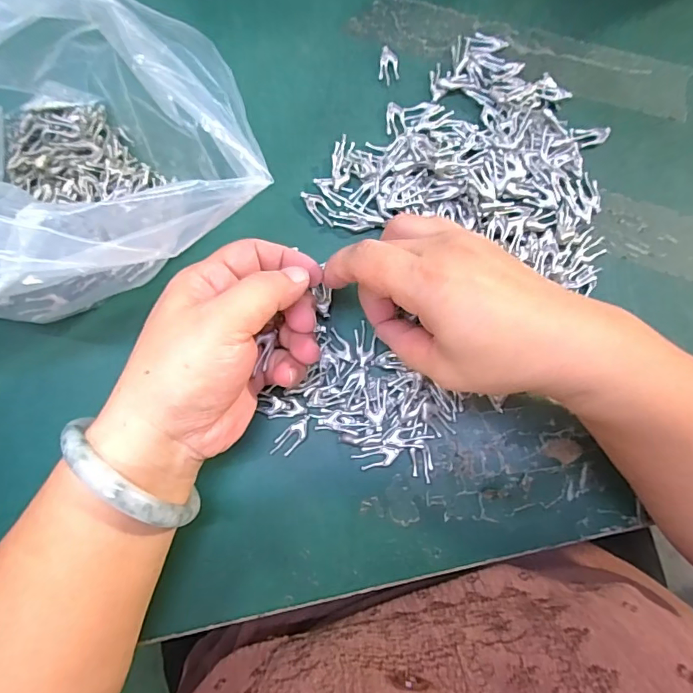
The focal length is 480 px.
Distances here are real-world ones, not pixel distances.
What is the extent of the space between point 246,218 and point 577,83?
23.7 cm

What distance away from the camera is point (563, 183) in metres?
0.30

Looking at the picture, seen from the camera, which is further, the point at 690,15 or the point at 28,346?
the point at 690,15

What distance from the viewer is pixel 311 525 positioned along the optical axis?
0.26 m

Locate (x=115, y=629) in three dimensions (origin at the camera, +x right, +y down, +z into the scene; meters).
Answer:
(-0.100, 0.122, 0.210)

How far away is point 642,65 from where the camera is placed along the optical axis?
0.33m

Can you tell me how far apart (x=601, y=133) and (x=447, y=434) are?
0.724 ft

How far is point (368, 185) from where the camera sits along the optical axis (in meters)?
0.30

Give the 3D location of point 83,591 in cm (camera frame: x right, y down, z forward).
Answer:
(-10.6, 9.9, 19.6)

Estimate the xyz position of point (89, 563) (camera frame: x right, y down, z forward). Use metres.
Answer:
(-0.105, 0.088, 0.198)

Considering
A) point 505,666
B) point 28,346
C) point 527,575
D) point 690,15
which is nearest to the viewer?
point 505,666

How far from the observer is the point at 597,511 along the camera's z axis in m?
0.27

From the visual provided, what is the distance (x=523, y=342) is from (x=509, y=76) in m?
0.21

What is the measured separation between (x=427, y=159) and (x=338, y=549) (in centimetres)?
23.3

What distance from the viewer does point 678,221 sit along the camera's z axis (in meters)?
0.31

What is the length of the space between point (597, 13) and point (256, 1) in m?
0.24

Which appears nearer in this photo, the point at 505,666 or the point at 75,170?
the point at 505,666

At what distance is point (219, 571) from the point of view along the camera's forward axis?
25.6 cm

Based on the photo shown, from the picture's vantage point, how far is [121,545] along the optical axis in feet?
0.67

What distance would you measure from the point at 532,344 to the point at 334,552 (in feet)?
0.50

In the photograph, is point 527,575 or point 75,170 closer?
point 527,575

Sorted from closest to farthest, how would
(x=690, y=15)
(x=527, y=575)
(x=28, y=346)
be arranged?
(x=527, y=575)
(x=28, y=346)
(x=690, y=15)

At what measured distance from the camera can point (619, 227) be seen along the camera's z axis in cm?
30.5
